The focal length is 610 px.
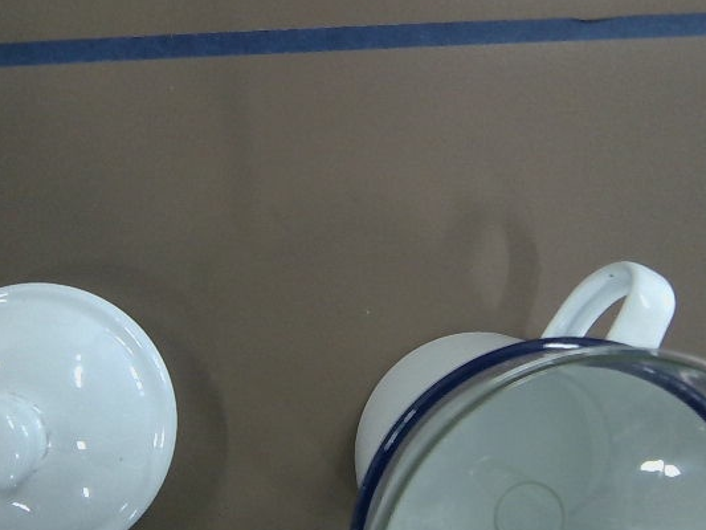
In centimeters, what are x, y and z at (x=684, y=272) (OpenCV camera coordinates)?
(13.8, 0.3, 26.0)

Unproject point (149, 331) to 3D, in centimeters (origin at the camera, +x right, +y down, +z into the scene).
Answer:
(-8.4, 2.8, 25.0)

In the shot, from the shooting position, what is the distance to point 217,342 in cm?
25.1

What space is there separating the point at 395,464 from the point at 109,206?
6.23 inches

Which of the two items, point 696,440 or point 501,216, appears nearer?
point 696,440

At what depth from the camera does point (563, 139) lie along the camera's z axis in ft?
0.847

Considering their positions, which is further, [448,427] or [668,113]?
[668,113]

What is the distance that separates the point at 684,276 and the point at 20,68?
11.33 inches

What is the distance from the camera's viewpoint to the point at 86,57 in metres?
0.250

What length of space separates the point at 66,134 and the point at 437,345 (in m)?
0.175

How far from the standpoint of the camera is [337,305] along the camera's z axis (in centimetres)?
25.3

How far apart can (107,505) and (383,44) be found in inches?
8.33

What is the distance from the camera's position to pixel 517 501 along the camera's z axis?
0.638ft

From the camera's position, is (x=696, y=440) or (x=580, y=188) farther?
(x=580, y=188)

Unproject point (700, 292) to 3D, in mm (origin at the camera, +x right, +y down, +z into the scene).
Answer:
(144, 11, 260)

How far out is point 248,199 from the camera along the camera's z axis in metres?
0.252

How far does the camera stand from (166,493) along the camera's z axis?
0.250 meters

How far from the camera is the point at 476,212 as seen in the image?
0.841ft

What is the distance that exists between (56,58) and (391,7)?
5.51 inches

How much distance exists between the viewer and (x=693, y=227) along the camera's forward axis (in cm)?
26.0

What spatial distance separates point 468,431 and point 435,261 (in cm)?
8.6
